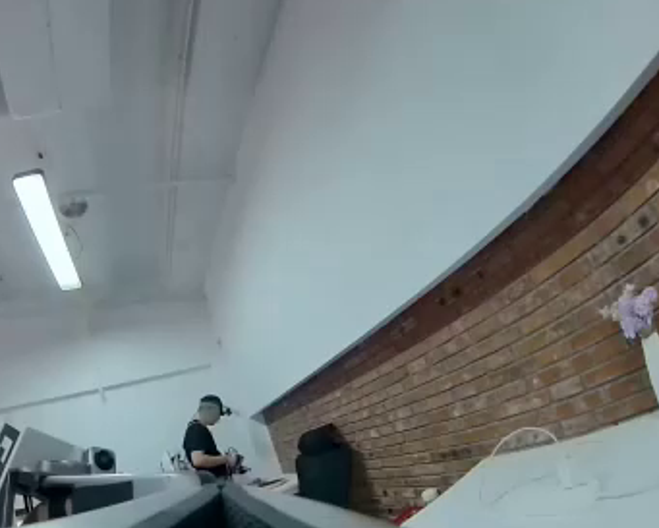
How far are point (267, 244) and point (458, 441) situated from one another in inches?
64.10

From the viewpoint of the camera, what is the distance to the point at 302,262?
1761mm

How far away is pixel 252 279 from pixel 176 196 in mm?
996

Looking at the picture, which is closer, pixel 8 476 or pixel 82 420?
pixel 8 476

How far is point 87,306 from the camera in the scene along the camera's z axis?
261.5cm

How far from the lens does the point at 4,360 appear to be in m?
1.732

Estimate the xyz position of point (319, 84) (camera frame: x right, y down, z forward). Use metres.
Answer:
(0.001, -0.902, 1.480)

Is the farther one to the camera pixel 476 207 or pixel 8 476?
pixel 476 207

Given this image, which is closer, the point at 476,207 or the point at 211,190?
the point at 476,207

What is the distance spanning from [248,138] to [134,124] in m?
0.834

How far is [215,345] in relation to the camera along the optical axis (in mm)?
3134

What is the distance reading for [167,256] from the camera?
109.56 inches

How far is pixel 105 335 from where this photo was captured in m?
2.528

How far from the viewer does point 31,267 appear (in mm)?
2042

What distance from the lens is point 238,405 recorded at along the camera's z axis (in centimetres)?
276.1

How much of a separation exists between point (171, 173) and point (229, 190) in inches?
20.77

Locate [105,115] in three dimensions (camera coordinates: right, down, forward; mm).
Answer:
(-1416, -1157, 1629)

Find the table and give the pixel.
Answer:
(623, 486)
